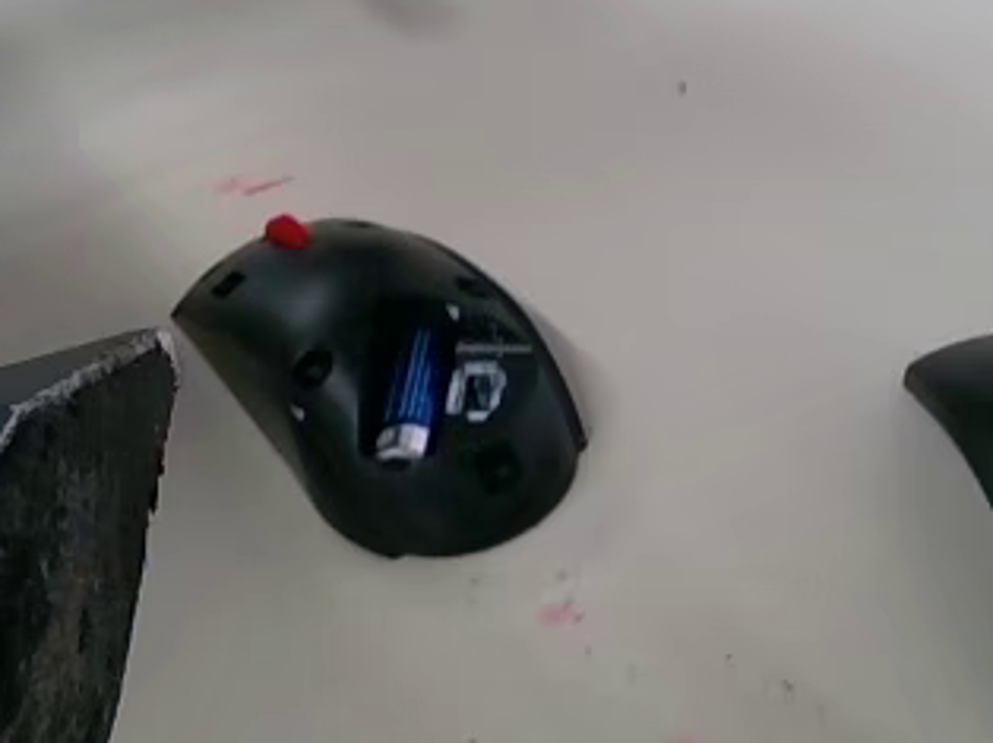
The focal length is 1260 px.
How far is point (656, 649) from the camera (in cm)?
22.5
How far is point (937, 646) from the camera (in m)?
0.220
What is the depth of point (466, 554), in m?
0.244
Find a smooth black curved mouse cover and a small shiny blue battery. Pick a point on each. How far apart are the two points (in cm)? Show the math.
Smooth black curved mouse cover: at (390, 365), depth ≈ 25.6 cm
Small shiny blue battery: at (403, 441), depth ≈ 24.5 cm
Gap in the image plane ≈ 1.5 cm
Depth gap = 25.6 - 24.5 = 1.1 cm
Straight-line distance = sqrt(gap in the image plane^2 + depth gap^2) = sqrt(1.5^2 + 1.1^2) = 1.9 cm
